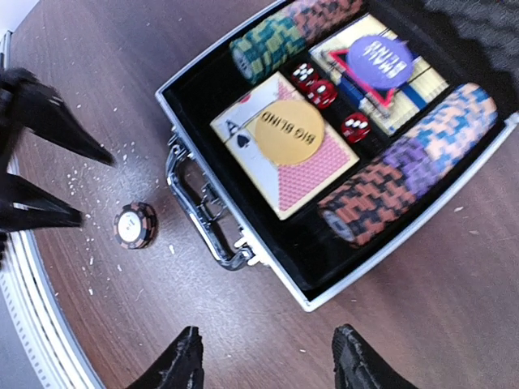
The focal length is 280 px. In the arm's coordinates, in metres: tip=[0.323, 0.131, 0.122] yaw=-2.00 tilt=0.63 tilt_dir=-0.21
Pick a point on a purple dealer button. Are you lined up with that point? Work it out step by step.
Purple dealer button: at (379, 60)
Going straight down, the gripper lands at: (291, 293)
Error right in the image ≈ 0.073 m
Error up in the image ≈ 0.155 m
Image right, in the arm's axes = (cos(yaw), sin(yaw)) = (cos(-2.00), sin(-2.00)) = (-0.416, -0.909)
Image up, in the arm's axes = (-sin(yaw), cos(yaw)) = (0.909, -0.416)
Move = error right × image right + error up × image up = 0.073 × (-0.416, -0.909) + 0.155 × (0.909, -0.416) = (0.111, -0.131) m
Goal = tip + move = (0.323, 0.131) + (0.111, -0.131) = (0.434, 0.000) m
Length of the move = √(0.111² + (-0.131)²) = 0.172 m
Lined up (within 0.02 m)? 0.172 ≥ 0.02, so no
